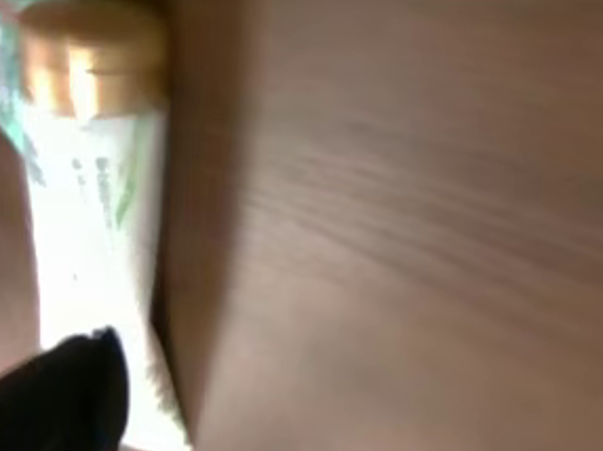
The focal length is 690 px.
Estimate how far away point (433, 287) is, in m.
0.216
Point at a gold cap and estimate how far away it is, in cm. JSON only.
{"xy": [91, 36], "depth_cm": 22.5}
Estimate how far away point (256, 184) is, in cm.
24.9
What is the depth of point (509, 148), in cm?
18.8
